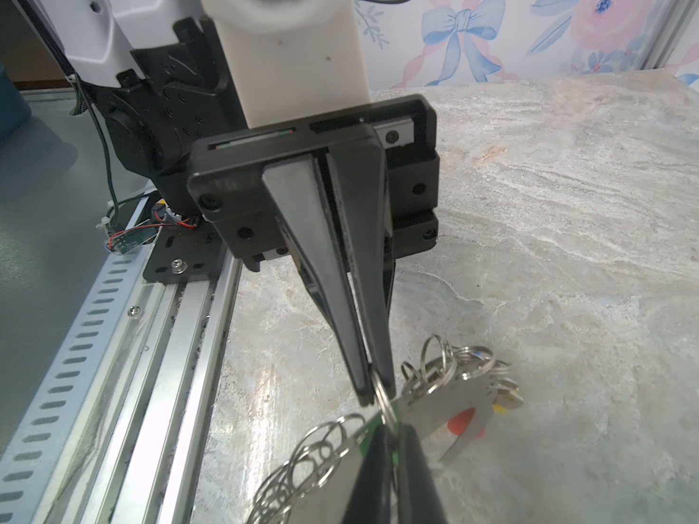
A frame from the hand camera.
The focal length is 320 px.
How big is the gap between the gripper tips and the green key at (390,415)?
0.9 cm.
